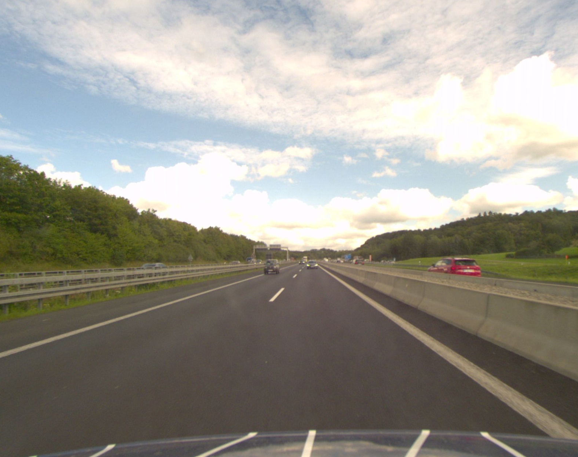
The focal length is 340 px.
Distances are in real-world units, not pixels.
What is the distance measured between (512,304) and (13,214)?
167 feet

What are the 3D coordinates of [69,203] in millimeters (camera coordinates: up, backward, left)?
(3363, -52401, 31953)

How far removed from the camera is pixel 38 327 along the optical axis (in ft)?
31.5

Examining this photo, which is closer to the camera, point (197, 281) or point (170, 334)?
point (170, 334)

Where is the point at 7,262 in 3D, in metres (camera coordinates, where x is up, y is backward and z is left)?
(-3.91, -38.01, 29.83)

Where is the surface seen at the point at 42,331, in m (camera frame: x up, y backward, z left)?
(-2.68, -8.83, 6.26)

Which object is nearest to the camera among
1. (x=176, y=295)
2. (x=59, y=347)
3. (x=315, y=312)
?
(x=59, y=347)

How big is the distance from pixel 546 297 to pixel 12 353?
38.7 feet

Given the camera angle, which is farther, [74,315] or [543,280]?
[543,280]

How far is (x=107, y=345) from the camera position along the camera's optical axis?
23.2 feet

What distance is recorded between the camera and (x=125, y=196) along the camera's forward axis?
69.5 metres

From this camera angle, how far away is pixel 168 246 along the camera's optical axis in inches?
3043

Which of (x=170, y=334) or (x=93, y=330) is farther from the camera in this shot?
(x=93, y=330)

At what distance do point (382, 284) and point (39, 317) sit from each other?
12913 millimetres

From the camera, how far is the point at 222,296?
52.3 ft

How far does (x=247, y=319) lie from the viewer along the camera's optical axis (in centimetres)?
949

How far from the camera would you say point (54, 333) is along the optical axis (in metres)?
8.66

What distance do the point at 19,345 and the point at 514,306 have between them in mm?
10429

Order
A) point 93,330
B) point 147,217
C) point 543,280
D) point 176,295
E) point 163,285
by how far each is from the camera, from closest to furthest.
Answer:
point 93,330 < point 176,295 < point 163,285 < point 543,280 < point 147,217

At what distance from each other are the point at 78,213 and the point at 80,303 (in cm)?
4529

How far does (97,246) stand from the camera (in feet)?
168

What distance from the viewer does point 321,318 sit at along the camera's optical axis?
9205mm

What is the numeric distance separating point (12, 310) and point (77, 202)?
46.7m
